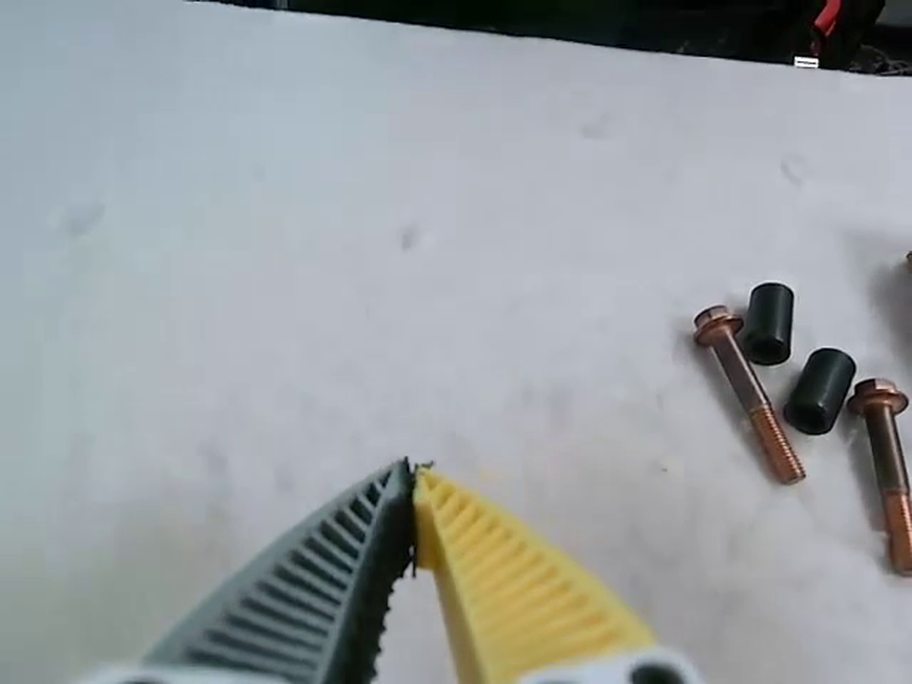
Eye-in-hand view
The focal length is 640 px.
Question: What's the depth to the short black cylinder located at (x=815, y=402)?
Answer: 0.235 meters

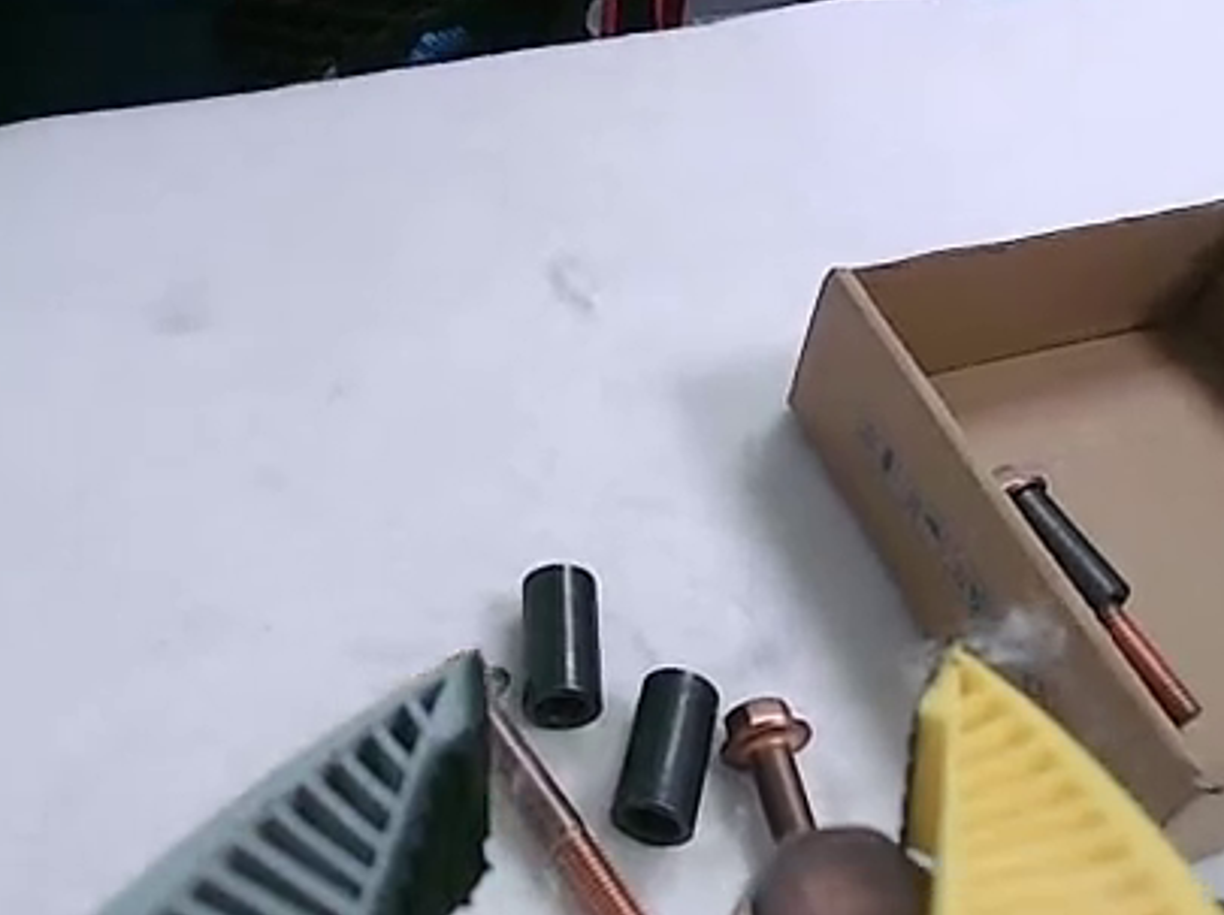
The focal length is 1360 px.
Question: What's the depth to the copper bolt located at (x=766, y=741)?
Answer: 0.307 meters

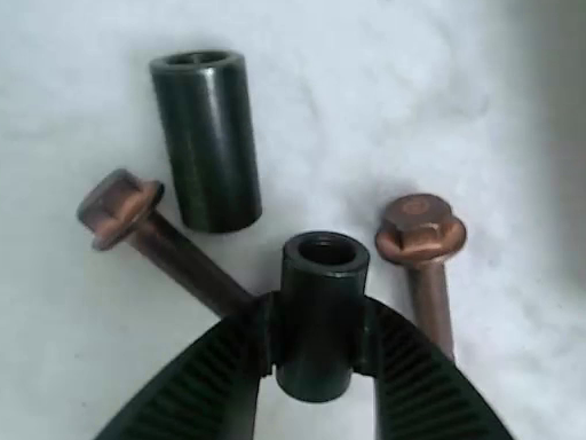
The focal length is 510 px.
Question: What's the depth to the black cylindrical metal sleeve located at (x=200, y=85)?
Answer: 0.101 meters

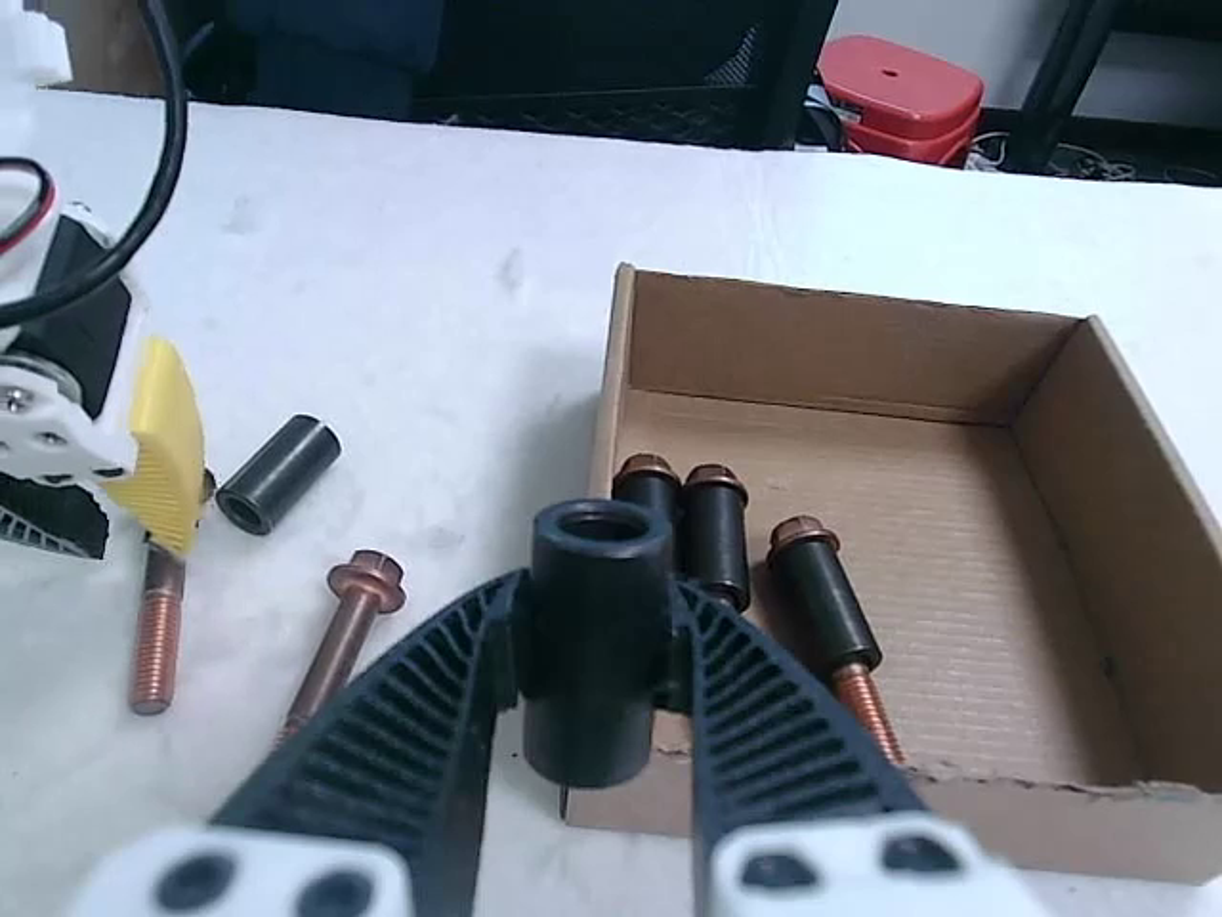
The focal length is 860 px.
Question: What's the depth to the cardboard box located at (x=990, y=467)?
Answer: 0.343 meters

